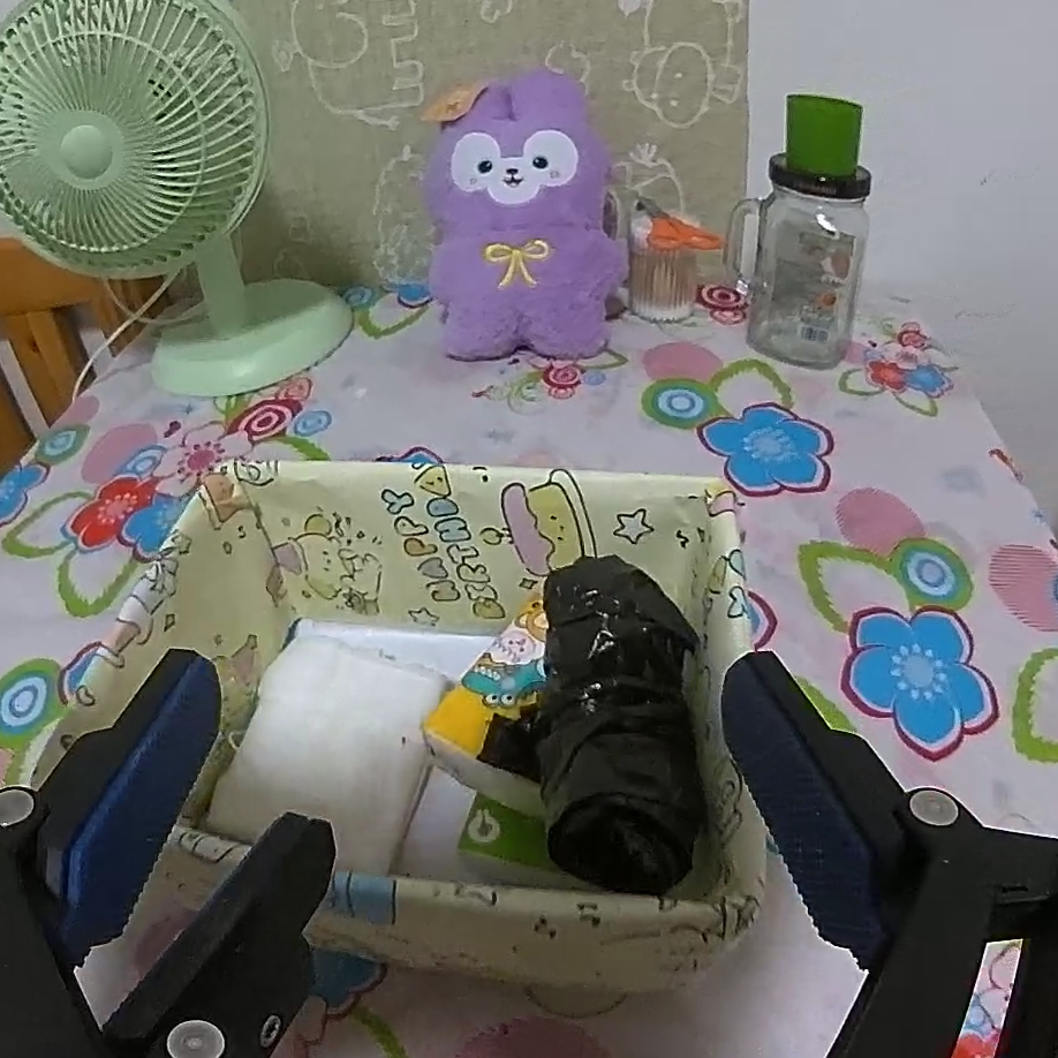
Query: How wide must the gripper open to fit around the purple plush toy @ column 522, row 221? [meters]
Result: 0.126
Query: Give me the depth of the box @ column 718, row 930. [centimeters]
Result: 12.5
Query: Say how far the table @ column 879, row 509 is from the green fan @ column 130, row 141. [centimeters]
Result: 47.9
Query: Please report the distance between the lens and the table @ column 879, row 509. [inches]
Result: 13.7
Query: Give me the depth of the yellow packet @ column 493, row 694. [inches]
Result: 8.8
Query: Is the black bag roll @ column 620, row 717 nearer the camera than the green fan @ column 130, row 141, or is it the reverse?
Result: black bag roll
